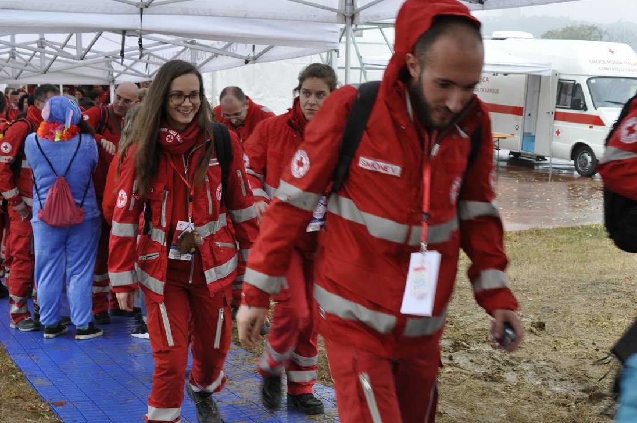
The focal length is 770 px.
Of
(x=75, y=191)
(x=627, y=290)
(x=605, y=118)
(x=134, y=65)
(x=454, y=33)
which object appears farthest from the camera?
(x=605, y=118)

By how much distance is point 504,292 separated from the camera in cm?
283

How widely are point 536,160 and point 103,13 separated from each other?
1968 cm

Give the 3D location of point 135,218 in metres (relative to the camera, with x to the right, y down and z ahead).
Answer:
(-0.92, 0.04, 3.89)

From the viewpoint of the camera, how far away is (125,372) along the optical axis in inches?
233

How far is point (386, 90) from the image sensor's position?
8.61ft

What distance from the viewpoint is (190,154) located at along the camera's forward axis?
13.3 ft

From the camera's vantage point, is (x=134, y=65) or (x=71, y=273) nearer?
(x=71, y=273)

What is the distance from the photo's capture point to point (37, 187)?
21.6 ft

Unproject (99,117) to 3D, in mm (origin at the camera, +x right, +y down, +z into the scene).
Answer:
(-2104, -900, 7387)

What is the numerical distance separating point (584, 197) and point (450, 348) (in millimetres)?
12397

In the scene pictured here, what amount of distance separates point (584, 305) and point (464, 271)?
229cm

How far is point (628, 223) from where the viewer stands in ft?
9.46

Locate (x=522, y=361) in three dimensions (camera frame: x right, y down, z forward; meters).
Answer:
(1.65, 1.21, 6.24)

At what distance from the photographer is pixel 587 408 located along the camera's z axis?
17.1ft

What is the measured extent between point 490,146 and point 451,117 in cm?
36

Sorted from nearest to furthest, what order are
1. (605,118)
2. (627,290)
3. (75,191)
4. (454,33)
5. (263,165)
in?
(454,33) < (263,165) < (75,191) < (627,290) < (605,118)

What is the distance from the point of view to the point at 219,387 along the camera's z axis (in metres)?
4.56

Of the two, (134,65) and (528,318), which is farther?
(134,65)

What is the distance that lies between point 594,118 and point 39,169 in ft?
57.9

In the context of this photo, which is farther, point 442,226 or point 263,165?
point 263,165

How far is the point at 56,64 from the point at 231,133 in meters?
11.7

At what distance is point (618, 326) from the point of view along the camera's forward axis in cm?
725
